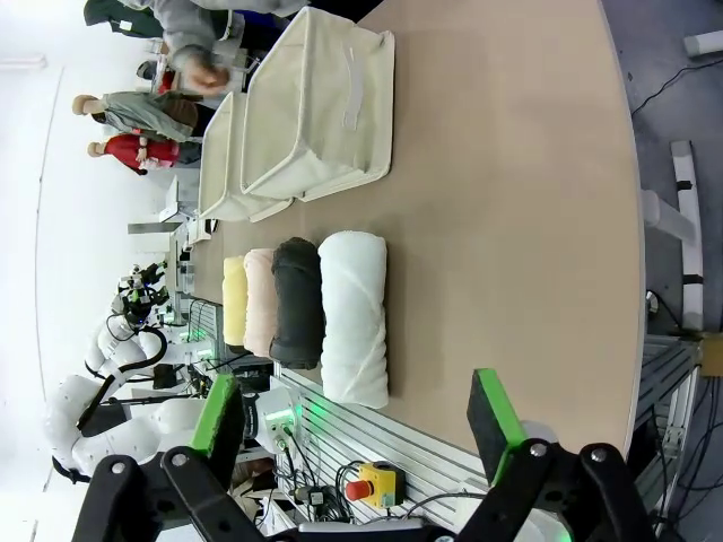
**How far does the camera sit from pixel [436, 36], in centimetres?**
about 43.2 cm

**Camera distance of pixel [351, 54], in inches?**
about 18.7 in

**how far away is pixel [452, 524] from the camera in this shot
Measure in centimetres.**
about 58.9 cm

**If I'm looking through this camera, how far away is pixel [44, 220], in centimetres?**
about 370.9 cm

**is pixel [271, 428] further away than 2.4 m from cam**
nope

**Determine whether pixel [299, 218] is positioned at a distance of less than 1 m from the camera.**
yep

